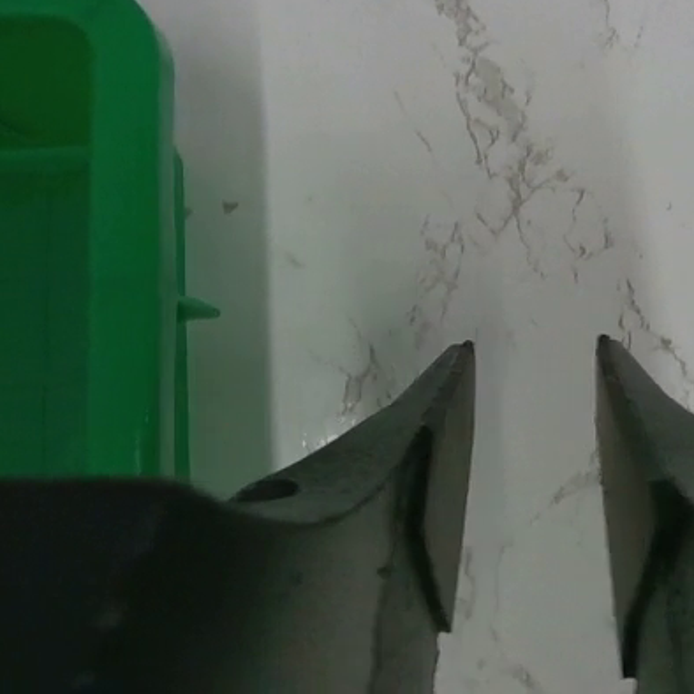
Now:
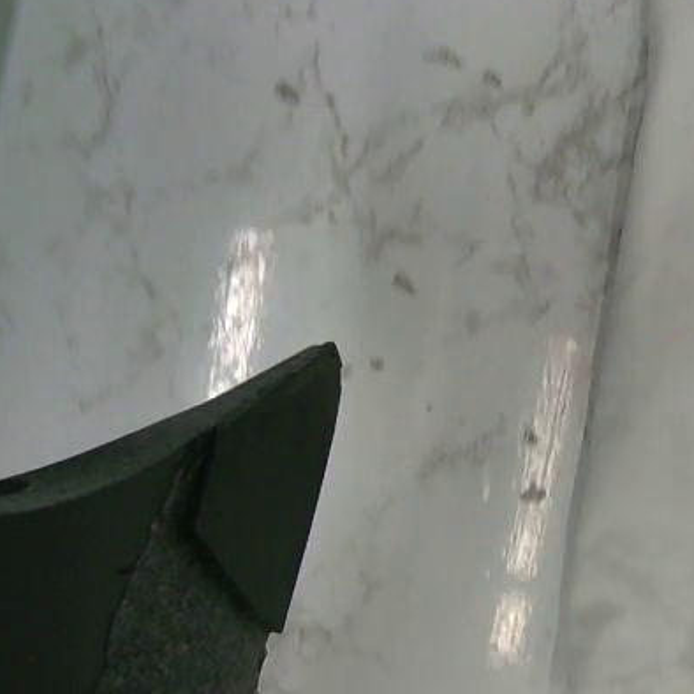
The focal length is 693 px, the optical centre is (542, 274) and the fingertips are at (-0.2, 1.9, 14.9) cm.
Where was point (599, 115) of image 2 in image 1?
out of view
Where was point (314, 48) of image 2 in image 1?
[628, 286]
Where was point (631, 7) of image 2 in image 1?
out of view
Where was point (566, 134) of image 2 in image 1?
out of view
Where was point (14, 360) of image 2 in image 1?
out of view
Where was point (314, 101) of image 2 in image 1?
[645, 344]
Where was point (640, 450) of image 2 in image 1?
out of view
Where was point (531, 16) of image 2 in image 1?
out of view
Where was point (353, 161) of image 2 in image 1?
out of view
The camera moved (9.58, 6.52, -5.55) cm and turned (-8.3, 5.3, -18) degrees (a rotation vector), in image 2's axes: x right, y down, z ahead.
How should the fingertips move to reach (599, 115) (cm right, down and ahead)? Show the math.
Match in image 1: out of view, so can't triangulate
Depth ≈ 29.0 cm
Right of the camera = (x − centre x) × depth ÷ focal length = (599 − 542) × 29.0 ÷ 693 = 2.4 cm
Down from the camera = (y − centre y) × depth ÷ focal length = (115 − 274) × 29.0 ÷ 693 = -6.7 cm
From the fingertips = (right, down, depth) − fingertips = (2.4, -6.7, 29.0) − (-0.2, 1.9, 14.9) = (2.6, -8.6, 14.1) cm
Between the fingers? no
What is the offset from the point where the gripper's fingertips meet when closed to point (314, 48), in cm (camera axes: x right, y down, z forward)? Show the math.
Match in image 1: (628, 286)
Lens distortion: small
With the camera's turn undone = (628, 286) rotated by (8.3, -5.3, 18) degrees = (572, 203)
Parallax in x = 572 − 314 = 258 px
Pixels from centre = 572 − 542 = 30 px
Depth = (focal length × move right − pixels from centre × move ahead) ÷ parallax = (693 × 9.58 − 30 × (-5.55)) ÷ 258 = (6638.94 − (-166.5)) ÷ 258 = 6805.44 ÷ 258 = 26.4 cm
Right of the camera = (x − centre x) × depth ÷ focal length = (314 − 542) × 26.4 ÷ 693 = -8.7 cm
Down from the camera = (y − centre y) × depth ÷ focal length = (48 − 274) × 26.4 ÷ 693 = -8.6 cm
From the fingertips = (right, down, depth) − fingertips = (-8.7, -8.6, 26.4) − (-0.2, 1.9, 14.9) = (-8.5, -10.5, 11.5) cm
Between the fingers? no
